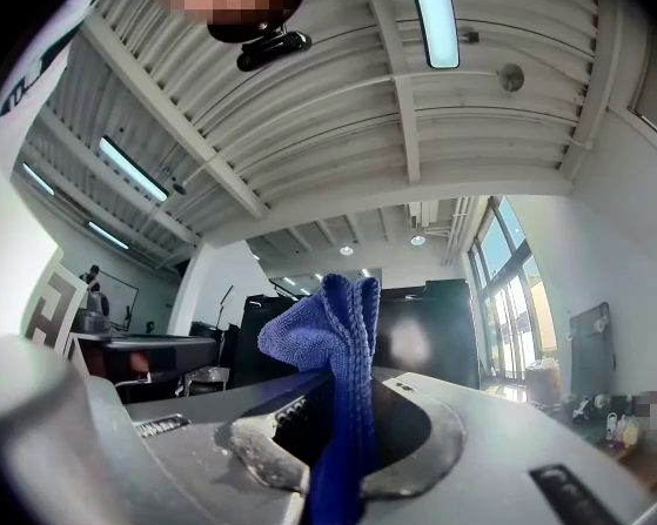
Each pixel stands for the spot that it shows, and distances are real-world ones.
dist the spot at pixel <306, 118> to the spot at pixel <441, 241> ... 6.11 m
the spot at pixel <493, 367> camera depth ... 3.23 m
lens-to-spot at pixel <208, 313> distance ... 2.96 m
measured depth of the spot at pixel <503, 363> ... 2.84 m
